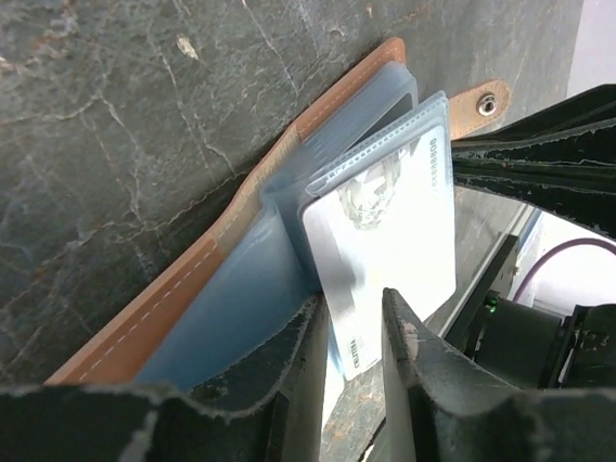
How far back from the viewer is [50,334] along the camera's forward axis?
94mm

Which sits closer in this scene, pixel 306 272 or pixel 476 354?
pixel 306 272

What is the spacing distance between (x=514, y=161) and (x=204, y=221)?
9.6 centimetres

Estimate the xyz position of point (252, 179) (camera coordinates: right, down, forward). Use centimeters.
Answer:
(-1.4, -1.3, 12.2)

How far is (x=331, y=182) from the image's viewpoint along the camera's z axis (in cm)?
12.5

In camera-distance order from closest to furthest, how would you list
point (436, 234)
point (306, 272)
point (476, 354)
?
point (306, 272) → point (436, 234) → point (476, 354)

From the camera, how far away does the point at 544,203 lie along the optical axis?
5.49 inches

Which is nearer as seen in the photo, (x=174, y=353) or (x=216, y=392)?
(x=216, y=392)

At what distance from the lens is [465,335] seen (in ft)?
1.124

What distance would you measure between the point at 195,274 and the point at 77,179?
0.034 m

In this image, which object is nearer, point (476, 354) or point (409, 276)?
point (409, 276)

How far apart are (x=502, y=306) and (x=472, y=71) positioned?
0.654ft

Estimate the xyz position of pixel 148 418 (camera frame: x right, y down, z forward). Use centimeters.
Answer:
(-1.1, 1.3, 3.4)

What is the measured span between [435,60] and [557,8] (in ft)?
0.759

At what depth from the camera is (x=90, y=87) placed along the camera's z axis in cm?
8.8

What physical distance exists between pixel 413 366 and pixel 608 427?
0.055 meters

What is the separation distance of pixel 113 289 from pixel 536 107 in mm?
377

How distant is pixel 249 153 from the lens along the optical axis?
12.4cm

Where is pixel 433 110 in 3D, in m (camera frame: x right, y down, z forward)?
(0.036, -0.035, 0.132)

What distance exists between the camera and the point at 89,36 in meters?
0.085

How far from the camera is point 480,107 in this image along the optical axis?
19.1cm

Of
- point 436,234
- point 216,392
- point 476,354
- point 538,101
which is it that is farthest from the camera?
point 538,101

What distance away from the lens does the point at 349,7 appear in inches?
5.52
